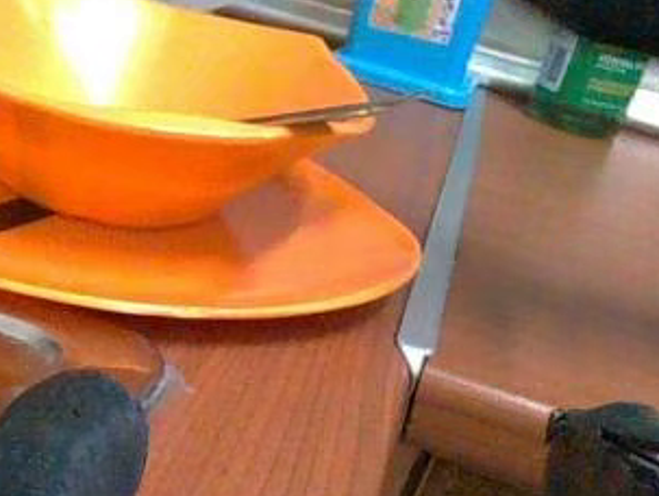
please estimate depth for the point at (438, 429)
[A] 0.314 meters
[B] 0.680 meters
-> A
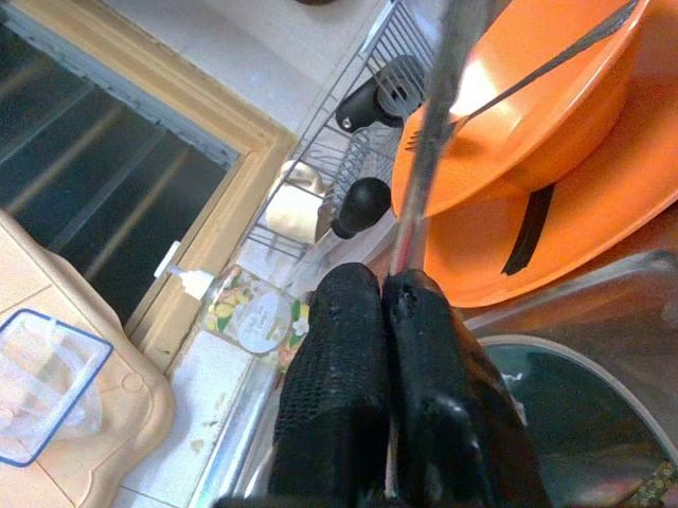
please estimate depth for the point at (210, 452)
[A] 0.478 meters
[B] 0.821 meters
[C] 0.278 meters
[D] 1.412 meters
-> A
